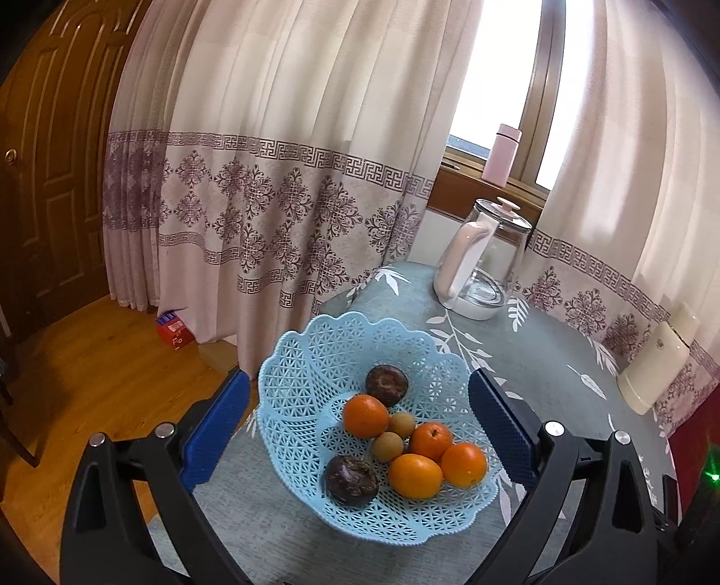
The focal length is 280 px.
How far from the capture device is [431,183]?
1.974 feet

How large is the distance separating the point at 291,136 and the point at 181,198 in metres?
0.562

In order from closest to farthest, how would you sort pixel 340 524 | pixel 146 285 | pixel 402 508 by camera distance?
pixel 340 524 → pixel 402 508 → pixel 146 285

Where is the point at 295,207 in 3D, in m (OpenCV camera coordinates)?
(-0.156, -0.223, 0.671)

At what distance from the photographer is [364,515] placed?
0.150 meters

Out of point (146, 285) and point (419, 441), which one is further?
point (146, 285)

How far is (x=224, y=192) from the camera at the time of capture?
0.783 m

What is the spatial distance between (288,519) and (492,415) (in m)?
0.164

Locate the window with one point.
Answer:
[500,68]

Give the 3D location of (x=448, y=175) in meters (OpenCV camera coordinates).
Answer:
(0.221, -0.288, 0.598)

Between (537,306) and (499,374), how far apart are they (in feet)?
1.254

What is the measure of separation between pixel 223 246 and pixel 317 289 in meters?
0.393

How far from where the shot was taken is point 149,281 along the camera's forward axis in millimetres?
1091

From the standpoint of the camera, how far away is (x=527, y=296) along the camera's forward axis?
57.4cm

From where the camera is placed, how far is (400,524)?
14.0 centimetres

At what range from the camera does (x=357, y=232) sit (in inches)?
26.13

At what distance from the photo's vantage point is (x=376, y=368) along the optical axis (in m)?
0.266

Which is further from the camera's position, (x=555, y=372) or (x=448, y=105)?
(x=448, y=105)
